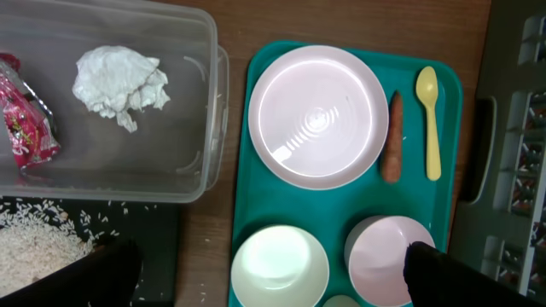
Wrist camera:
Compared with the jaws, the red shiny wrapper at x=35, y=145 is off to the left.
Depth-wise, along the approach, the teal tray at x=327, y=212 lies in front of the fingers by 241 mm.
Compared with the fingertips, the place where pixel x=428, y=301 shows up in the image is lower.
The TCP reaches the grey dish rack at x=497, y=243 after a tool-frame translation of 283 mm to the right, 180 mm down and 191 mm forward.
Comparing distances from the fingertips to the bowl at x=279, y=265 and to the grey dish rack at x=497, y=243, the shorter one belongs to the bowl.
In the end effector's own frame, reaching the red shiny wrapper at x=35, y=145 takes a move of 270 mm to the left, 56 mm down and 213 mm forward.
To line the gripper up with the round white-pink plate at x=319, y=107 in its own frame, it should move 62 mm to the right and 36 mm down.
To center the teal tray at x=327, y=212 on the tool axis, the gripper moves 75 mm to the right and 171 mm down.
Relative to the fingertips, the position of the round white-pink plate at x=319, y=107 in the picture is higher.
